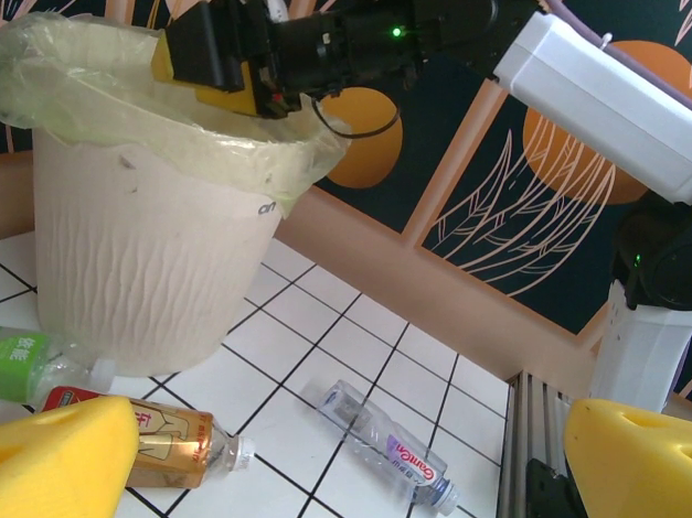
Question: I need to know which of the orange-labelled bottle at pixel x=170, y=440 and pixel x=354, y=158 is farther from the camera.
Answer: pixel x=354, y=158

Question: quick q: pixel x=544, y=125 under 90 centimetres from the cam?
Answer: yes

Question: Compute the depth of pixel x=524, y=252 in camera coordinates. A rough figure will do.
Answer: 74 centimetres

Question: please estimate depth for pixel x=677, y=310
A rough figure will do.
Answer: 34 centimetres

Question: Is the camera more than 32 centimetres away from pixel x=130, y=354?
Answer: yes

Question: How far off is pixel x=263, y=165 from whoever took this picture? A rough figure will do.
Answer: 36 centimetres

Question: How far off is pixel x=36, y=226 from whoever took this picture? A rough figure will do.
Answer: 41 centimetres

